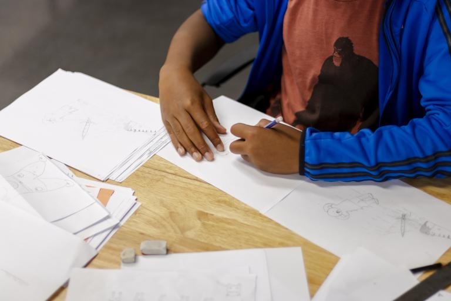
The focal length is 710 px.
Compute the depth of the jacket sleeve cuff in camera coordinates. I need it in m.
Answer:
1.3 m
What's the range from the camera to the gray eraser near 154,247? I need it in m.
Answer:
1.2 m
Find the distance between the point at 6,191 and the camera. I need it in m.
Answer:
1.3 m
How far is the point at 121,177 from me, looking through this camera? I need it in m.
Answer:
1.3 m
